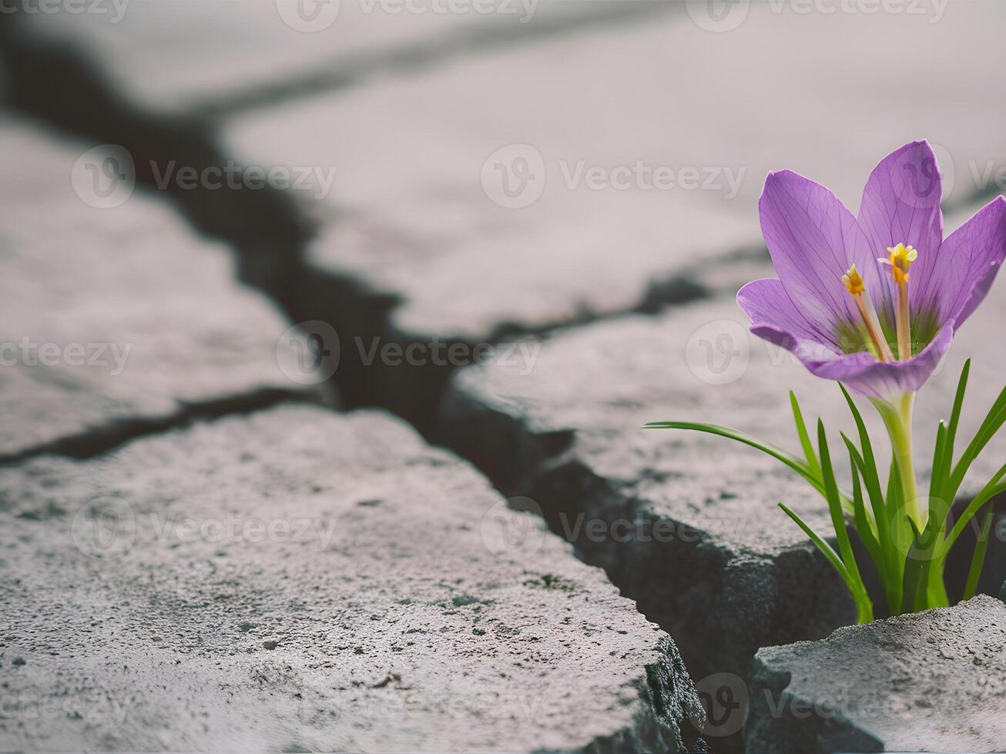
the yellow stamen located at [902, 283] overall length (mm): 20
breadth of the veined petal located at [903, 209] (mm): 14
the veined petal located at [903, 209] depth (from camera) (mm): 276
